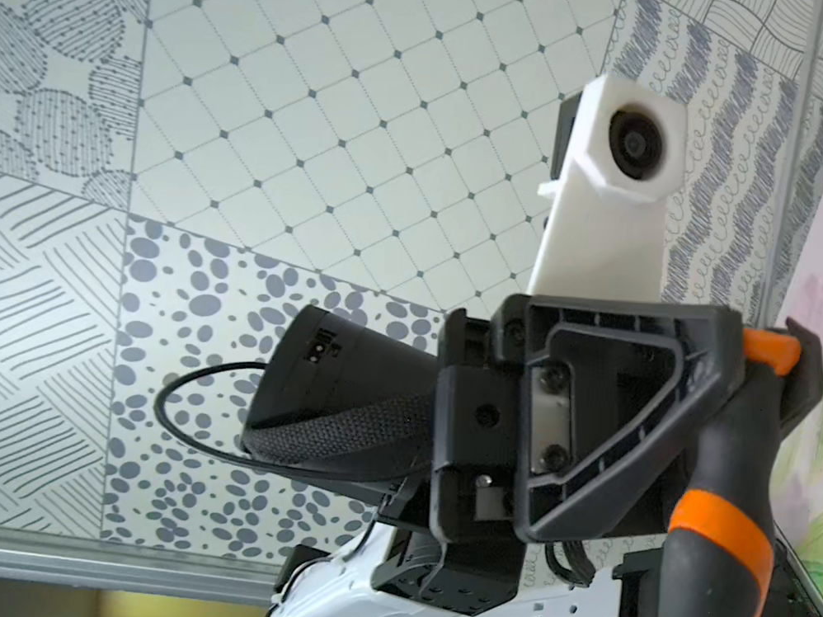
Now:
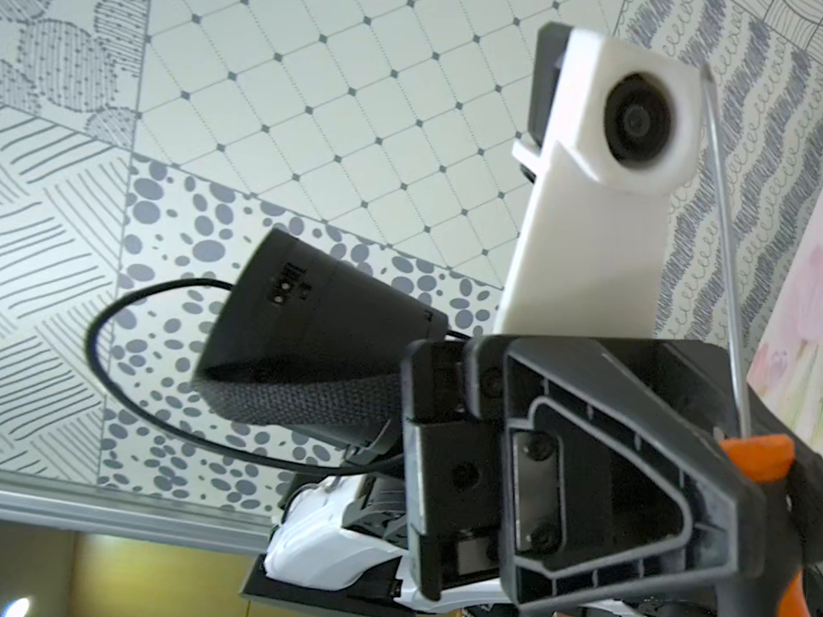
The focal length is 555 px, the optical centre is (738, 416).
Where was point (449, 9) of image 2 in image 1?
[436, 58]
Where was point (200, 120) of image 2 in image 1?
[194, 178]
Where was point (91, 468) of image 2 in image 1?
[94, 523]
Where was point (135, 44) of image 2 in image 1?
[129, 108]
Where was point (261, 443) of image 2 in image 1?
[261, 491]
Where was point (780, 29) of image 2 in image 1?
[767, 60]
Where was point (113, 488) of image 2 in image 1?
[116, 542]
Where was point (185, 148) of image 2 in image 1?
[180, 207]
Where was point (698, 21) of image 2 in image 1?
[684, 57]
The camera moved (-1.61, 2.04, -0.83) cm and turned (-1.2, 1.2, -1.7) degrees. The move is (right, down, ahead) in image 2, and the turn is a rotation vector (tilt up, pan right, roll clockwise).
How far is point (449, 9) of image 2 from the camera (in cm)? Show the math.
In image 1: (436, 58)
Lens distortion: small, but non-square pixels can throw off triangulation
Depth by eye ≈ 50.7 cm
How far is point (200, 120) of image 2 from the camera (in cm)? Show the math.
In image 1: (194, 178)
Lens distortion: small, but non-square pixels can throw off triangulation
Depth by eye ≈ 48.2 cm
